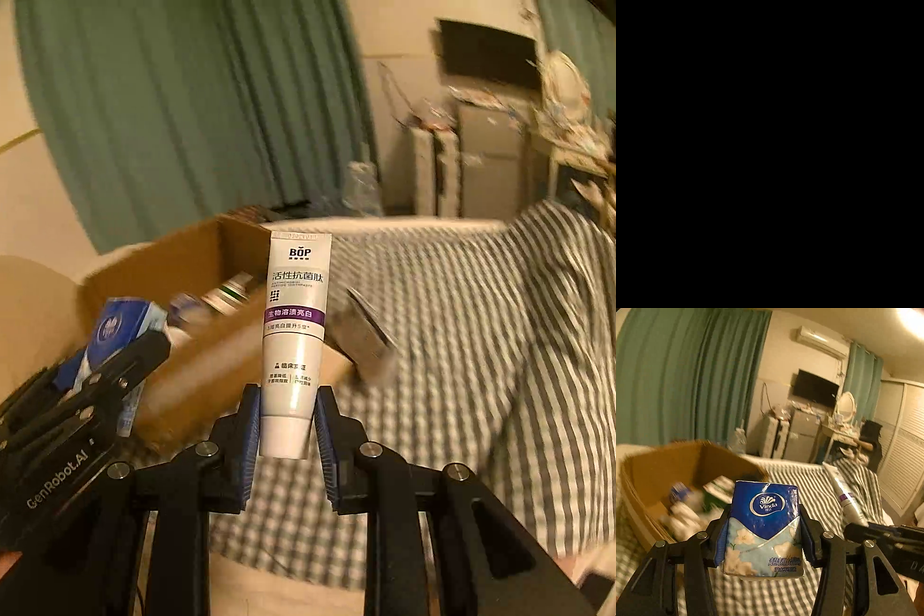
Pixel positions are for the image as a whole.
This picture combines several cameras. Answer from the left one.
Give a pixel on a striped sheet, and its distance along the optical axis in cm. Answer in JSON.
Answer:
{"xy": [501, 309], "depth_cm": 37.3}

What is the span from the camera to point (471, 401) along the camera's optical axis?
0.294 meters

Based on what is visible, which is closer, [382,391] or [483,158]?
[382,391]

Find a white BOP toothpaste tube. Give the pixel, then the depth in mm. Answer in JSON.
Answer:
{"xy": [295, 331], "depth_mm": 124}

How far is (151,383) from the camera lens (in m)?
0.220

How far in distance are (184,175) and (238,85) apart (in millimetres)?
1019

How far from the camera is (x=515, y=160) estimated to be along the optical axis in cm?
125.7

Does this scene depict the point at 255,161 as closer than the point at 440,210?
No

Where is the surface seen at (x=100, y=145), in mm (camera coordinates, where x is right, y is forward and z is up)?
(-798, 797, 653)

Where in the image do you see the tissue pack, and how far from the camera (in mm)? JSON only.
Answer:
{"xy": [116, 326], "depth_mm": 138}

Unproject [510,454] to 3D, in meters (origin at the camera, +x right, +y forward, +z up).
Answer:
(0.198, 0.204, -0.137)

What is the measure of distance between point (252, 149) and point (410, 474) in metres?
2.350

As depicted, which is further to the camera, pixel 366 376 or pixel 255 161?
pixel 255 161

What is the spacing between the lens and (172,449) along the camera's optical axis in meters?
0.292

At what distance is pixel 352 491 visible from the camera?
6.7 cm

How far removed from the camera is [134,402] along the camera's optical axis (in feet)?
0.449

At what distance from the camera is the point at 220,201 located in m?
1.586

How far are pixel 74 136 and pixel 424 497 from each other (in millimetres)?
1268

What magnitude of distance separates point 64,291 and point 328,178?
2.013 metres

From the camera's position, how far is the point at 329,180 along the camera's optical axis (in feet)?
6.966

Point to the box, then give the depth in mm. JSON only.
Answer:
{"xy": [192, 265], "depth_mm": 455}
